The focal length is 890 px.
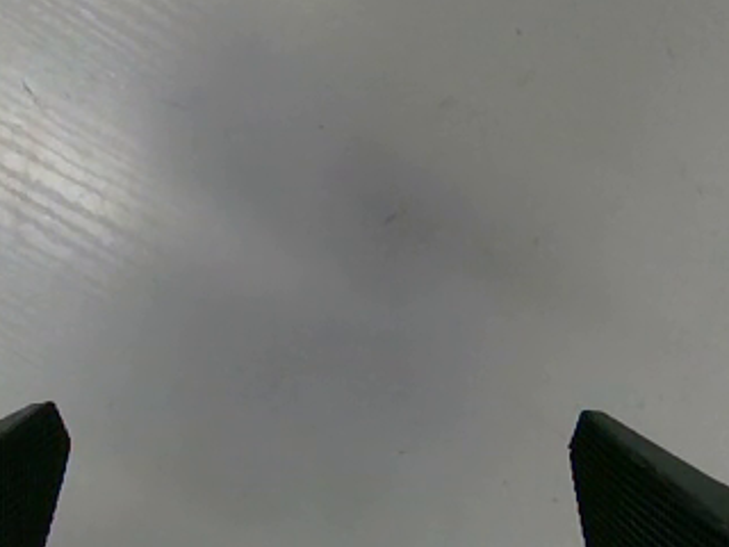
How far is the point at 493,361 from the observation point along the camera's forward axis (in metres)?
0.315

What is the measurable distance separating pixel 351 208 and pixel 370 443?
8.7 centimetres

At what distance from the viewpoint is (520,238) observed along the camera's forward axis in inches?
11.88

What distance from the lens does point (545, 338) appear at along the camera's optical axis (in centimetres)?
31.5

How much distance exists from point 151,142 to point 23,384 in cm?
9.3

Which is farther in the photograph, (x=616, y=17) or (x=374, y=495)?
(x=374, y=495)

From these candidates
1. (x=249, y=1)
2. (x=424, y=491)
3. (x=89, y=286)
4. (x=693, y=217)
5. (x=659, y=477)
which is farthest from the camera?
(x=424, y=491)

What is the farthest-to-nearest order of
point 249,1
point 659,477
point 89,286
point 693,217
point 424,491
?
1. point 424,491
2. point 693,217
3. point 89,286
4. point 249,1
5. point 659,477

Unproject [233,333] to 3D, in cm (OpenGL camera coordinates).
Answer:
(-4.4, -2.0, -29.9)

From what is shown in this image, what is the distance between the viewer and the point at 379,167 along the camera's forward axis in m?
0.288

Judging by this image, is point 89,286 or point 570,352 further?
point 570,352

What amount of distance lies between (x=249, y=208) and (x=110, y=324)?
6.0 cm

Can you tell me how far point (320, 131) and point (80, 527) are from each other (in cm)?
16.5

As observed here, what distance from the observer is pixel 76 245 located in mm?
283

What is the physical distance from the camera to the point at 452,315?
1.008 ft

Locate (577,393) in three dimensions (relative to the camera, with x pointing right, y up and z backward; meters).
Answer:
(0.077, -0.044, -0.323)

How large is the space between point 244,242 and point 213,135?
36 mm

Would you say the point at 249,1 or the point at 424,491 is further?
the point at 424,491

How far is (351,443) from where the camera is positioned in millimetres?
318

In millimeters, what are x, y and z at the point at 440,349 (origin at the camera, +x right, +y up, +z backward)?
(26, -27, -311)

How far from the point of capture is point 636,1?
282 mm

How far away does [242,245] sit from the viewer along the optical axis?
0.951ft
